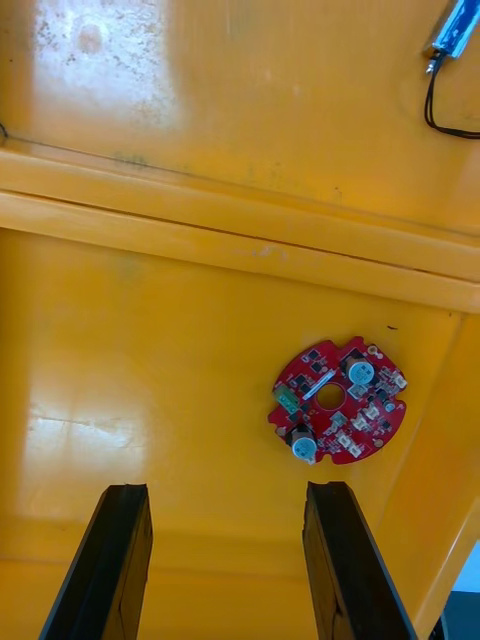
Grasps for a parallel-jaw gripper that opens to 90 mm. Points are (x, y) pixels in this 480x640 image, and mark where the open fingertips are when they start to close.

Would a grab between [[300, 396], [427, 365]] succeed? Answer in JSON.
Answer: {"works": false, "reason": "slips"}

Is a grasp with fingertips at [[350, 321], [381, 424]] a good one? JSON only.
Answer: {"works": false, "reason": "finger_hits_object"}

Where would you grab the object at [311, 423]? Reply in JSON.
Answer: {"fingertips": [[317, 345], [412, 403]]}

